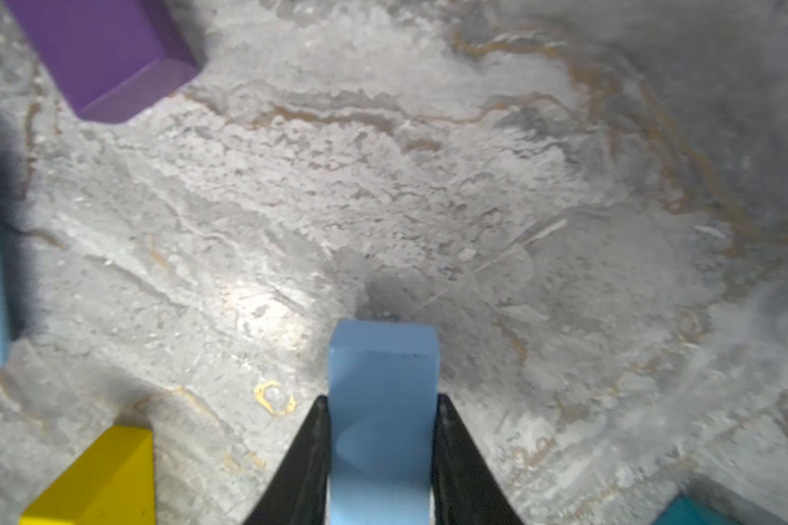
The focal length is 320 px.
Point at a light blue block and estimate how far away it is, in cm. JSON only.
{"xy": [384, 358], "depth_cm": 8.2}
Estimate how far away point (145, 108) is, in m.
0.090
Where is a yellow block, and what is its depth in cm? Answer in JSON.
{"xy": [102, 492], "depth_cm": 9.1}
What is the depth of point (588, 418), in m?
0.109
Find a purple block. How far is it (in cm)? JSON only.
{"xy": [83, 0], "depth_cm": 7.4}
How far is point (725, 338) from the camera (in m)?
0.105
